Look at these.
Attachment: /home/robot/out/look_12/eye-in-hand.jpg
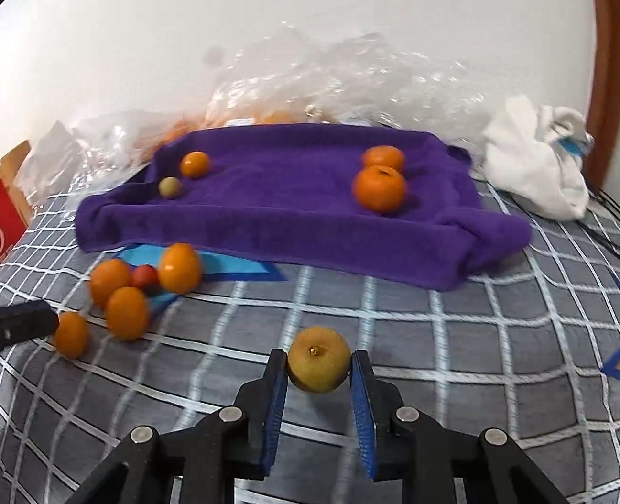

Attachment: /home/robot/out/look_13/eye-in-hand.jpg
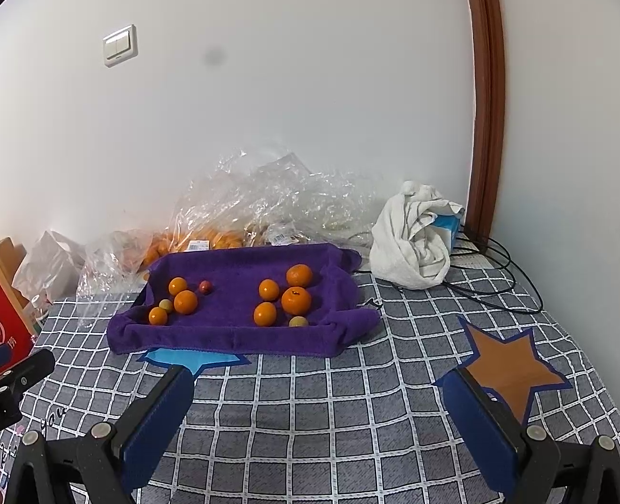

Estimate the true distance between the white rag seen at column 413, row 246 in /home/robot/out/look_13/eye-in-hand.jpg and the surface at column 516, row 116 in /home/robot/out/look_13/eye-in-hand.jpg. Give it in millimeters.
approx. 388 mm
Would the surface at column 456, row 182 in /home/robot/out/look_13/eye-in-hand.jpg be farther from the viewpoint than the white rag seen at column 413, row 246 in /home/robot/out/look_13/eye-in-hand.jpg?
yes
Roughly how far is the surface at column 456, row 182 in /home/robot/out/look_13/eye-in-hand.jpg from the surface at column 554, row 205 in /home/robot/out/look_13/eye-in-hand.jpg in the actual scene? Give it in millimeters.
approx. 275 mm
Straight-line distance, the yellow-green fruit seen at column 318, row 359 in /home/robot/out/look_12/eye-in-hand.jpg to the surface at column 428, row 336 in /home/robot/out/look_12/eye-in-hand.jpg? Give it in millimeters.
approx. 78 mm
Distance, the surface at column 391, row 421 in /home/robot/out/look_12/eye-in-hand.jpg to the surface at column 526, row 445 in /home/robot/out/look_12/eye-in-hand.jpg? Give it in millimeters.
approx. 95 mm
